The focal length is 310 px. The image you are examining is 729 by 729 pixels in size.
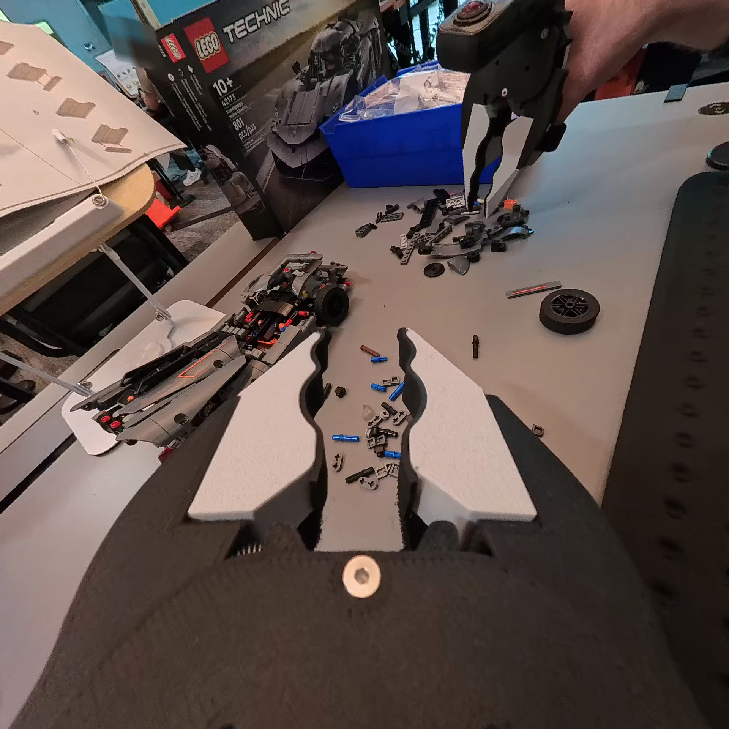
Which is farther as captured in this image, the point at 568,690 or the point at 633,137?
the point at 633,137

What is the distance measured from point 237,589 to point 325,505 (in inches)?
8.08

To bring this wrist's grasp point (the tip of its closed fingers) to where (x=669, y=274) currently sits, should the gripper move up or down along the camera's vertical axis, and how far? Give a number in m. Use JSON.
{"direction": "up", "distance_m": 0.058}

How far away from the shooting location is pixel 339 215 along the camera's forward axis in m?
0.517

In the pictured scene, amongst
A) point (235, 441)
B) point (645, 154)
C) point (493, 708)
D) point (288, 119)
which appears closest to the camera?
point (493, 708)

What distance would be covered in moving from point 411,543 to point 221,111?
537mm

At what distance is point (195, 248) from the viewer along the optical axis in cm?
248.9

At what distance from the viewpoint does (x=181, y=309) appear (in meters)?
0.482

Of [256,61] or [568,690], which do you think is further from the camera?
[256,61]

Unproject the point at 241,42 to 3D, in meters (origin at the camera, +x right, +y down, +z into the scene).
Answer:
(-0.157, -0.411, 0.390)

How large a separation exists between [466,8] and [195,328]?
43.2cm

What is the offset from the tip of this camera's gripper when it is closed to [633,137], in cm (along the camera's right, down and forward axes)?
(35.0, -28.0, 24.6)

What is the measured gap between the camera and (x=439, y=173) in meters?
0.458

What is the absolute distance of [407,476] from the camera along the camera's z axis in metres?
0.073

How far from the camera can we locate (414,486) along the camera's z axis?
70mm

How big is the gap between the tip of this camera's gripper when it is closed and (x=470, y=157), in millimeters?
302

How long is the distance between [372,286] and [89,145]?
0.334 metres

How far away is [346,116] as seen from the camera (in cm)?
46.6

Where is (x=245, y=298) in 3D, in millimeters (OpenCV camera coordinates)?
(-143, -79, 367)

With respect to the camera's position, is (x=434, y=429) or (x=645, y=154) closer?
(x=434, y=429)

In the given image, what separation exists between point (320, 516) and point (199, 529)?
0.629 ft

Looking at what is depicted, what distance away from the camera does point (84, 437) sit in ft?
1.208

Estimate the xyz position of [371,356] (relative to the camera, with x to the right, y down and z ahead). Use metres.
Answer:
(0.007, -0.008, 0.313)

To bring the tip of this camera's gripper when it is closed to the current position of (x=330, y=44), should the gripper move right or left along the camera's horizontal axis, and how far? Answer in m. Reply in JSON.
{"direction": "left", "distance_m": 0.054}

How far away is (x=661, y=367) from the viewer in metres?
0.208

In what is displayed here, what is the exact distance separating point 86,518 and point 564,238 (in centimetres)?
56.8

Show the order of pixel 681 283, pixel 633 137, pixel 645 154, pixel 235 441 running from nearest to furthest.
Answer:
pixel 235 441
pixel 681 283
pixel 645 154
pixel 633 137
